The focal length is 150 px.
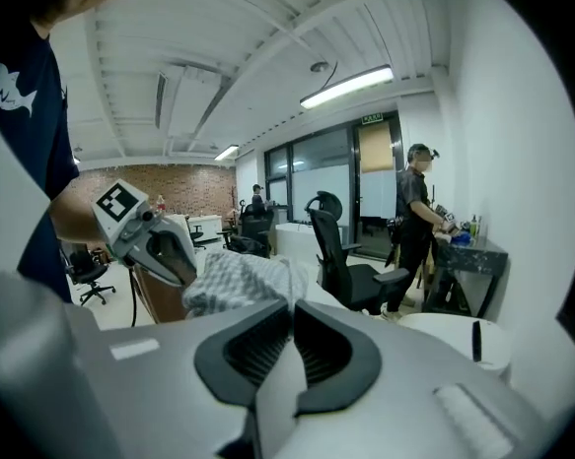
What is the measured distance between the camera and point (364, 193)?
2.52 m

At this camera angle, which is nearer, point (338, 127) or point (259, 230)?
point (259, 230)

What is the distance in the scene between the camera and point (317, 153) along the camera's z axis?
303.6 cm

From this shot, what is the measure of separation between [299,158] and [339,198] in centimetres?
147.0

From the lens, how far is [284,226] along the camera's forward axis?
3.35m

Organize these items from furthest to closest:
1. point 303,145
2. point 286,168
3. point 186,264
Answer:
point 286,168 > point 303,145 > point 186,264

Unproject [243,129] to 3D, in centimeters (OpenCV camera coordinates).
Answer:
(-107.3, -238.0, 308.5)

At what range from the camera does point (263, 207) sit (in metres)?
2.08

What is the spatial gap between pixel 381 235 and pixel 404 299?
143.3 cm

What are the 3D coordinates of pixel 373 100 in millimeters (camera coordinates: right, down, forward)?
(1302, -1988, 1643)

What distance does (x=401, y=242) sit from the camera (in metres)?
1.06

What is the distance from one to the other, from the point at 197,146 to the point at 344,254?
4575 mm

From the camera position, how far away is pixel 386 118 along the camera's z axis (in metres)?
1.88

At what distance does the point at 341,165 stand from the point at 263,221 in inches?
74.89

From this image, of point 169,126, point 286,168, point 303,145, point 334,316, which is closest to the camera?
point 334,316

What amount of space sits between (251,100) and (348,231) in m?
3.02

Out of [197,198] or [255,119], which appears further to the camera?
[197,198]

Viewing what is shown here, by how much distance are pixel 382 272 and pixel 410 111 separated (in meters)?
2.49

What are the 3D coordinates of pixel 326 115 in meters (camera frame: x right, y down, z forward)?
(0.704, -2.081, 2.261)

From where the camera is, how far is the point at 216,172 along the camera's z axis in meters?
4.49

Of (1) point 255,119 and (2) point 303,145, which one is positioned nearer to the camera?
(1) point 255,119

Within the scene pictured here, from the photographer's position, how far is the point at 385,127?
1950 mm

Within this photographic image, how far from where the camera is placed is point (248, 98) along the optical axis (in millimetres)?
1971
